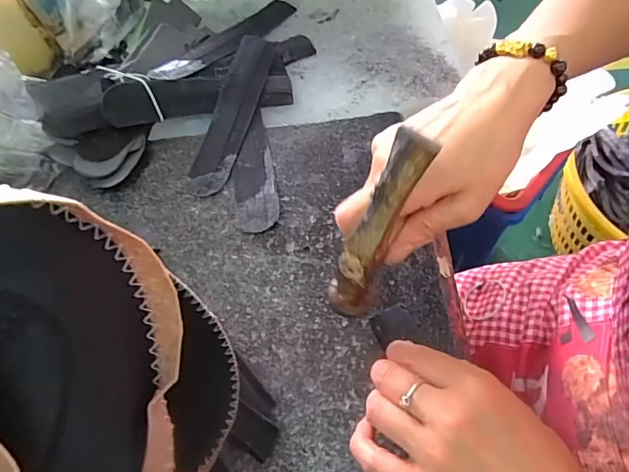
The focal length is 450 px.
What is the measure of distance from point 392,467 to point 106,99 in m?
0.360

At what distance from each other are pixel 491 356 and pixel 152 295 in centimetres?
31.9

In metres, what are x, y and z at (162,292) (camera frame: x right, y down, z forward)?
(-0.062, 0.023, 0.190)

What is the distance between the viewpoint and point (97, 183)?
387mm

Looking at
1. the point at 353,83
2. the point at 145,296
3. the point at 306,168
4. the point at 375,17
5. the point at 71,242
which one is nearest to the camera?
the point at 71,242

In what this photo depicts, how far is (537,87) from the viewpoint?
0.248 meters

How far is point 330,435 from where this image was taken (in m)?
0.285

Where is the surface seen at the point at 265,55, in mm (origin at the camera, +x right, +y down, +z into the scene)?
(-47, -177, 444)

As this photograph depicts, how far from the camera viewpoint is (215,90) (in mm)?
419

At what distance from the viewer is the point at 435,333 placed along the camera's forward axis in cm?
30.6

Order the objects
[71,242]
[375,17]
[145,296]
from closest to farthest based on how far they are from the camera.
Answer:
[71,242] → [145,296] → [375,17]

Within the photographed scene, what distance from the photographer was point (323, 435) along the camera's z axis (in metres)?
0.285

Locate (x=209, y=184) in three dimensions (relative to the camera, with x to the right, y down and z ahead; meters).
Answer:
(-0.086, -0.043, 0.383)

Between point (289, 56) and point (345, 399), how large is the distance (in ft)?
1.069

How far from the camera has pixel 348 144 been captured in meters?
0.391

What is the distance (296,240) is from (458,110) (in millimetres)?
158

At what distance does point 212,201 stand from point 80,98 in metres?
0.149

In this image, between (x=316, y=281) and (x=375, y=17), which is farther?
(x=375, y=17)

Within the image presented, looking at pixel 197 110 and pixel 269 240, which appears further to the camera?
pixel 197 110

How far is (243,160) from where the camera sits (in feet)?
1.280

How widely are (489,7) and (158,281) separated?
2.618ft

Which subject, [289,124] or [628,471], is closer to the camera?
[628,471]

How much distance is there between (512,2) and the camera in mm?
1592
